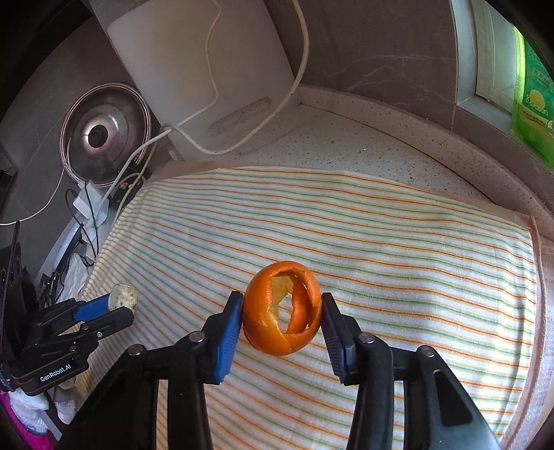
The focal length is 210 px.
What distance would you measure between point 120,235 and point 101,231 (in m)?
0.091

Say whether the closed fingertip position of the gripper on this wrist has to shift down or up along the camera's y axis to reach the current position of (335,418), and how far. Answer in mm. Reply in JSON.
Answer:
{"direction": "down", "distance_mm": 74}

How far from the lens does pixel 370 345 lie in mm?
68

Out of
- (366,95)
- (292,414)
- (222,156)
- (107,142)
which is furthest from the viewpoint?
(107,142)

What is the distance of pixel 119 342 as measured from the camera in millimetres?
182

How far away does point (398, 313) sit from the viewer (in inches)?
4.79

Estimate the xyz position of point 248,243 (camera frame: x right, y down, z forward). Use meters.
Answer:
(-0.030, 0.002, 0.204)

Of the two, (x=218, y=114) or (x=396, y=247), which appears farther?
(x=218, y=114)

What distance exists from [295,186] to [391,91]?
203mm

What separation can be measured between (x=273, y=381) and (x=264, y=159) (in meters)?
0.288

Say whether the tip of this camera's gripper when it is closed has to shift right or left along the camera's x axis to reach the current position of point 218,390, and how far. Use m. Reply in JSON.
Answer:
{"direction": "left", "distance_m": 0.048}

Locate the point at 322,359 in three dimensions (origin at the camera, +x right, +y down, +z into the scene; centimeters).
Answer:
(2.9, 7.8, 12.3)

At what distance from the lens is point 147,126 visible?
44.1cm

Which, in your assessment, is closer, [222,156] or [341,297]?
[341,297]

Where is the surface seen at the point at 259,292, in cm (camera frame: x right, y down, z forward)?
(-1.0, 2.5, 10.4)

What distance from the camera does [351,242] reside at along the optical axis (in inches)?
6.69

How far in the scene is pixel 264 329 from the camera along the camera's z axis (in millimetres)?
93

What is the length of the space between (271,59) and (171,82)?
193 mm

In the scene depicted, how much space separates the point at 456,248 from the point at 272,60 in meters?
0.427

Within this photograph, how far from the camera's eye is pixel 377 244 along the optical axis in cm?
16.0

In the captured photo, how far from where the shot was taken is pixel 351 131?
292 millimetres

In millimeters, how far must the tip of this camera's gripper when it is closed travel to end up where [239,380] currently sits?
72

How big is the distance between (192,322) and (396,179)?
264mm

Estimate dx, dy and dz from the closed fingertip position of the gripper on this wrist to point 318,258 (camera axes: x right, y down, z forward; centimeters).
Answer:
(3.1, -2.2, 4.4)

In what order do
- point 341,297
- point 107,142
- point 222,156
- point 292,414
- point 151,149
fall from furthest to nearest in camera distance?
point 151,149 > point 107,142 > point 222,156 > point 341,297 > point 292,414

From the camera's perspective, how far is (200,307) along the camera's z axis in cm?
17.9

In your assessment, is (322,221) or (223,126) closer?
(322,221)
